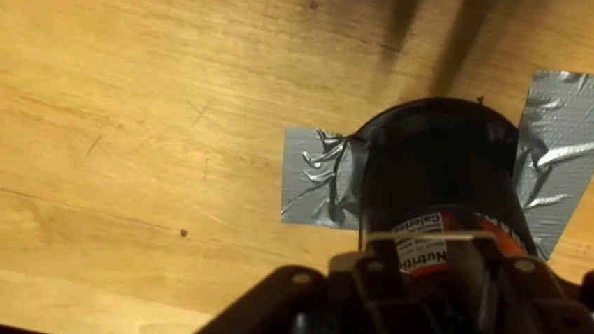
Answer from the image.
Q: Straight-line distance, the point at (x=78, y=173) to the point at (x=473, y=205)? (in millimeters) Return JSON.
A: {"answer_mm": 224}
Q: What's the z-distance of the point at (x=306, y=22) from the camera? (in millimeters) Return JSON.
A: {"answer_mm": 232}
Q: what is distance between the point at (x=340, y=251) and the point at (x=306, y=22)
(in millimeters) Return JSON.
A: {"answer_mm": 149}
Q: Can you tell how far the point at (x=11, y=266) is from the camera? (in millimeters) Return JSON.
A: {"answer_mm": 374}
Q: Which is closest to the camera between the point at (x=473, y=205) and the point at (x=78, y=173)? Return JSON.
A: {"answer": "point at (x=473, y=205)"}
